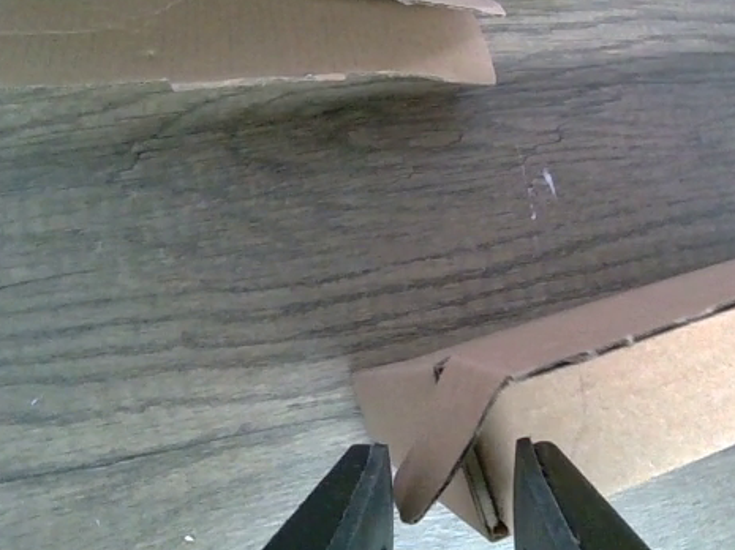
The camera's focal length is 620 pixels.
planar TCP move to the box seen at 650,378: right: 37 millimetres / up: 2 millimetres
the box seen at 650,378 range from camera: 115 millimetres
